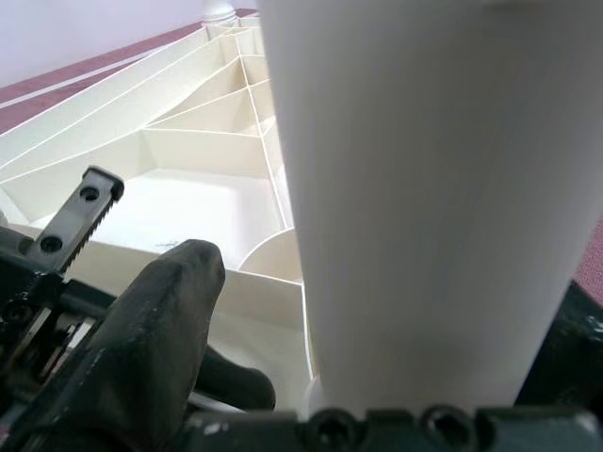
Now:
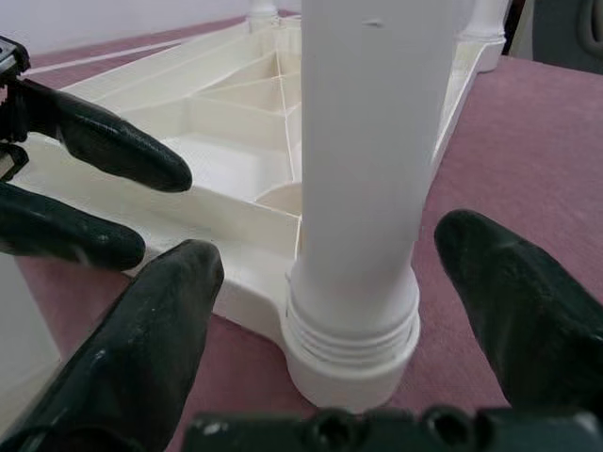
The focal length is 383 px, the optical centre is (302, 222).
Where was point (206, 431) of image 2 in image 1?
on the gripper
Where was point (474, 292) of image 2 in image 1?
on the gripper
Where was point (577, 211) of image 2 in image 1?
out of view
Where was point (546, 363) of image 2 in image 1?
on the gripper
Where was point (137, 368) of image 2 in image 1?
on the gripper
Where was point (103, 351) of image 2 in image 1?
on the gripper
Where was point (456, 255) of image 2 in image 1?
on the gripper
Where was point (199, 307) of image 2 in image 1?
on the gripper
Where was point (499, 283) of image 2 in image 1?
on the gripper
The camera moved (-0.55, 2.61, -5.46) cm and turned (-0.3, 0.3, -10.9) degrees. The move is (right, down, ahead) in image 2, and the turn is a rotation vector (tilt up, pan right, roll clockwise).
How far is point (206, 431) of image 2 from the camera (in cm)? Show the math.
Same point in image 1: it moves with the camera, so can't triangulate
Estimated depth ~ 4.9 cm
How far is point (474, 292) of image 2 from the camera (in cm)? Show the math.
Same point in image 1: it moves with the camera, so can't triangulate
Estimated depth ~ 8.5 cm
